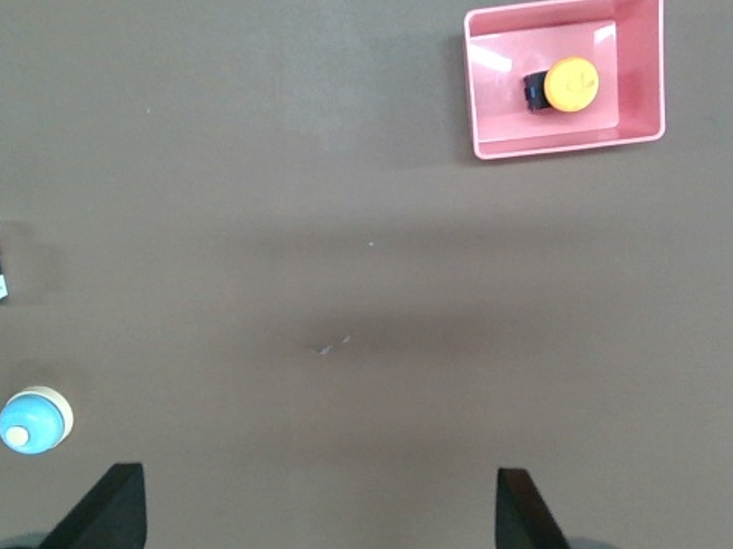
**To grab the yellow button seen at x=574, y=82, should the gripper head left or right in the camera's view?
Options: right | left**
right

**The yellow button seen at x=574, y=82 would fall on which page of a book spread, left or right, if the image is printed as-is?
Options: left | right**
right

